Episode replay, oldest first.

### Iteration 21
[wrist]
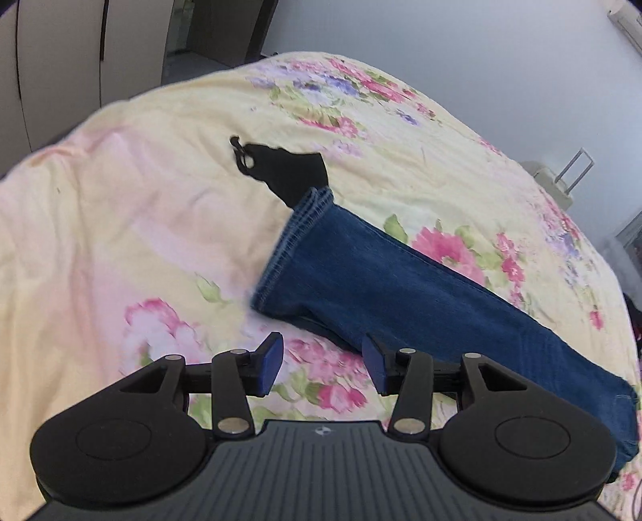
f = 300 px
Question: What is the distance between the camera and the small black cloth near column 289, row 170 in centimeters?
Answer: About 39.2 cm.


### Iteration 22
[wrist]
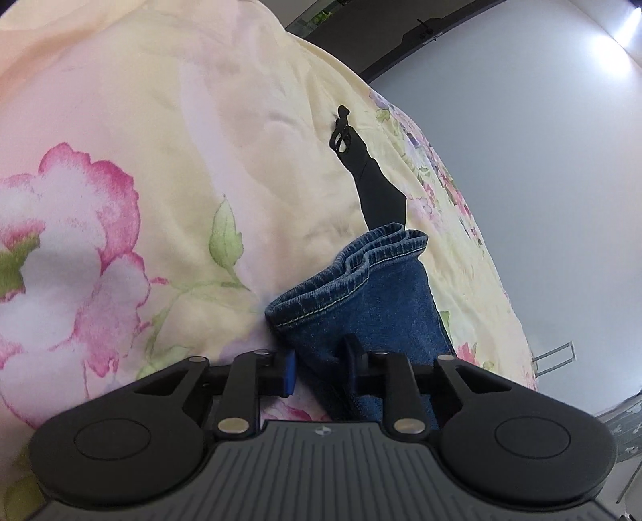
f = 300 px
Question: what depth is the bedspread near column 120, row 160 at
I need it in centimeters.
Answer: It's 8.0 cm away.

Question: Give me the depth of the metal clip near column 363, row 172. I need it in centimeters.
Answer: About 28.7 cm from the camera.

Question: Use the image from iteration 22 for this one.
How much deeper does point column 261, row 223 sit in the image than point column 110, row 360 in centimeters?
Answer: 7.7 cm.

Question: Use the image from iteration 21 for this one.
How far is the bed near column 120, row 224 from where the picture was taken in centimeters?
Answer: Approximately 23.3 cm.

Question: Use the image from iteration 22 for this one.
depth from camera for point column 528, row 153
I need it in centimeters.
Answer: Approximately 155.3 cm.

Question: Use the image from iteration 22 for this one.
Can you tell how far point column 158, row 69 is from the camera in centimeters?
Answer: Point column 158, row 69 sits about 10.0 cm away.

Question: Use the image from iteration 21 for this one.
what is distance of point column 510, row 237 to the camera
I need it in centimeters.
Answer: Roughly 54.6 cm.

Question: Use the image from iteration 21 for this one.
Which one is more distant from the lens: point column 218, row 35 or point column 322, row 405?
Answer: Point column 218, row 35 is farther.

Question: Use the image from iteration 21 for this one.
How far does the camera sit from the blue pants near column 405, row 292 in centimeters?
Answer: Somewhere near 35.0 cm.

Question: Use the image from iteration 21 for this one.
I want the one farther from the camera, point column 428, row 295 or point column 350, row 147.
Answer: Point column 350, row 147, I'd say.

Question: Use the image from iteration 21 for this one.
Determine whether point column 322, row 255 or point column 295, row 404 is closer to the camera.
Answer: Going with point column 295, row 404.

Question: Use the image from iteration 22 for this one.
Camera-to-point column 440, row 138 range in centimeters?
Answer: It's about 185.7 cm away.

